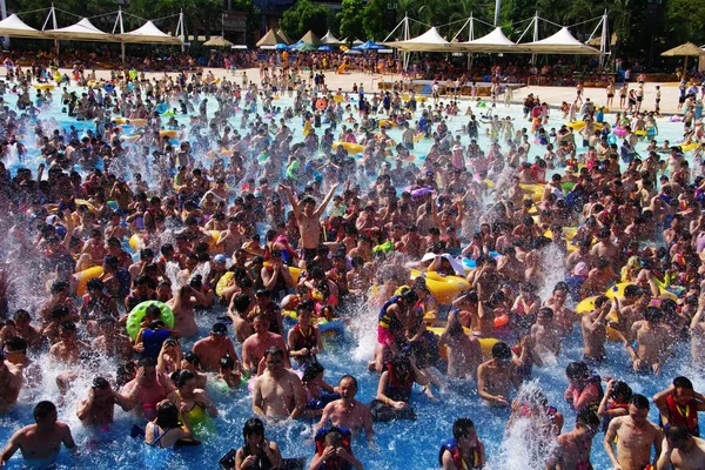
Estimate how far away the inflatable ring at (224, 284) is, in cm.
816.4
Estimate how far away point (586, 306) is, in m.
8.023
